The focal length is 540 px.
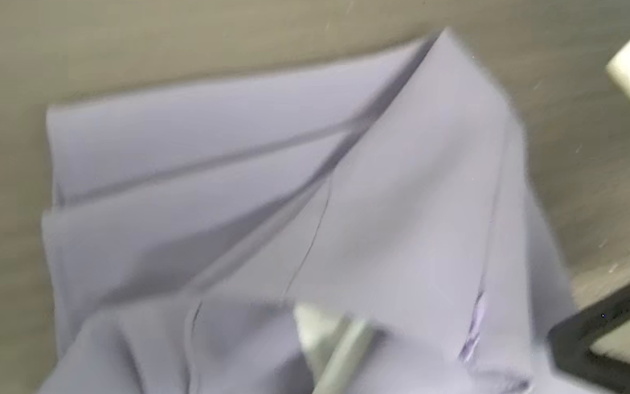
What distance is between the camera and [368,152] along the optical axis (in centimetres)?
27.3

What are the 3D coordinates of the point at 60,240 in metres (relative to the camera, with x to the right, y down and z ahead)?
(-0.115, 0.017, 0.272)

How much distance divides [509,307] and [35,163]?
0.234m

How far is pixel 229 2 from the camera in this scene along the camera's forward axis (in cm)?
33.3

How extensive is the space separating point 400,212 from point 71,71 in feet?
0.623

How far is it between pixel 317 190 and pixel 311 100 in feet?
0.206

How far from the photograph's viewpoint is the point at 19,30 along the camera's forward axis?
12.18 inches

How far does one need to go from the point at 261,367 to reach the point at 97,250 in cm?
9.6

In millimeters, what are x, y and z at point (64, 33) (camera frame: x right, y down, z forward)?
(-134, -85, 313)

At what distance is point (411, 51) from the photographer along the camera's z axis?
1.076 ft

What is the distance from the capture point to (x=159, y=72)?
309mm

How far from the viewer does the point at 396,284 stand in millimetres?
224

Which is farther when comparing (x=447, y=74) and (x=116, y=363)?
(x=447, y=74)

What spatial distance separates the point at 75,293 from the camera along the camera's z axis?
264 mm

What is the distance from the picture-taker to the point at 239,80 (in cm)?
31.0

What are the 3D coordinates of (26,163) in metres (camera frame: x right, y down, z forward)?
(-0.137, -0.017, 0.284)

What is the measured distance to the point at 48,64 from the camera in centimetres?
30.4

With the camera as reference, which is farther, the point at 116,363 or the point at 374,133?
the point at 374,133

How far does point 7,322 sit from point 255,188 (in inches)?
4.67

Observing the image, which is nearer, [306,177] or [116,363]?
[116,363]

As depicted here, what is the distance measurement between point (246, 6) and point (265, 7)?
0.038 ft
